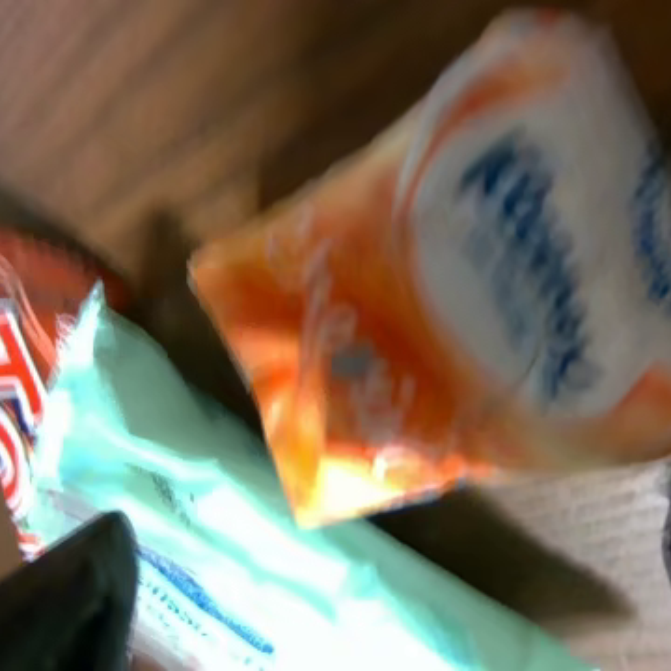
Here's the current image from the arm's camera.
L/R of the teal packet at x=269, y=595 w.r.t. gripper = left
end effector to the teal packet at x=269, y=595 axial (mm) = 8
